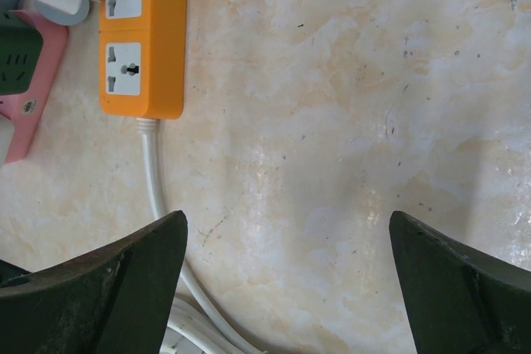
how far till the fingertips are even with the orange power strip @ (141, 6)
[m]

0.134

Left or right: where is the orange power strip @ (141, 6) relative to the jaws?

left

